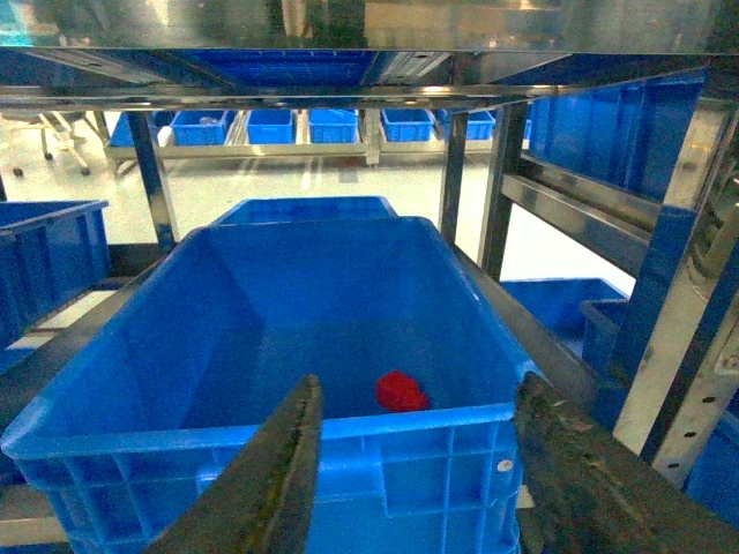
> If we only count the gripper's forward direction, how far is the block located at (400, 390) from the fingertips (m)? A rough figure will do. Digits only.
0.31
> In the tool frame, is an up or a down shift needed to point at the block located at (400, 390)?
down
